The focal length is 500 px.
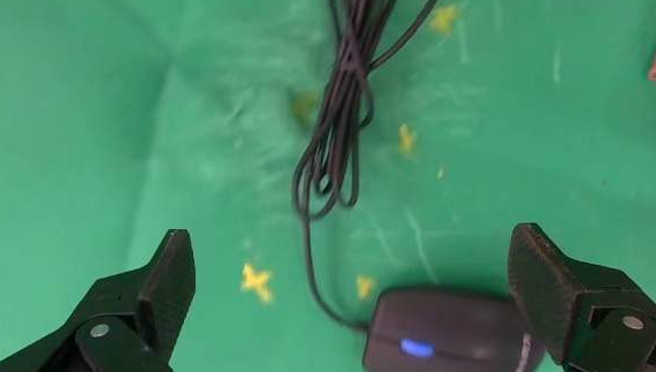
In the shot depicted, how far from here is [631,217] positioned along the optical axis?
30.7 cm

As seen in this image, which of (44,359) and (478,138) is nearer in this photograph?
(44,359)

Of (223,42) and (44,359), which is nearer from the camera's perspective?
(44,359)

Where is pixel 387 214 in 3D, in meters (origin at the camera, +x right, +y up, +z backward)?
(0.029, -0.015, -0.251)

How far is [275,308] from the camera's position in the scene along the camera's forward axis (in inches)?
9.53

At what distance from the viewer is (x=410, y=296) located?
10.04 inches

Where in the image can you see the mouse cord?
(345, 106)

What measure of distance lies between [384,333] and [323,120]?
4.46 inches

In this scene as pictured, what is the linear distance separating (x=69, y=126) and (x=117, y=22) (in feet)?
0.145

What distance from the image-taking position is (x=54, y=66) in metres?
0.190

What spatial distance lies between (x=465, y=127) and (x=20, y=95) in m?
0.197

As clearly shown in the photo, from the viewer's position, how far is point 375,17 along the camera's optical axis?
8.93 inches

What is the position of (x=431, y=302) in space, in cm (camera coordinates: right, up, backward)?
(5.3, -6.0, -25.8)

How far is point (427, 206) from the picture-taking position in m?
0.258

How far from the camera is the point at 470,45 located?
0.805 feet

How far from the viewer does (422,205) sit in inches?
10.09

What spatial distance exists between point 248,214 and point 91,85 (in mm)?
83
